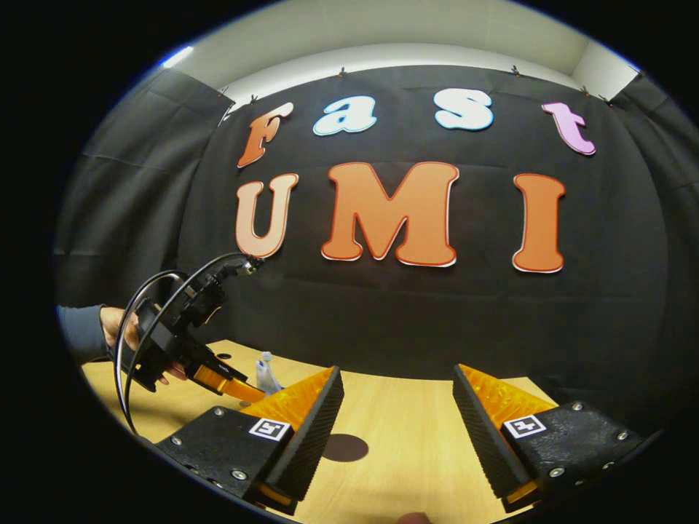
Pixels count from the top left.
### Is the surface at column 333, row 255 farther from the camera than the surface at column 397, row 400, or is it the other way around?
the surface at column 333, row 255

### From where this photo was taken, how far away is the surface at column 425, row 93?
0.522 metres

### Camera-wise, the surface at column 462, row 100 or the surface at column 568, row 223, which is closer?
the surface at column 568, row 223

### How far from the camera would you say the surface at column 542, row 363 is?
0.394 metres

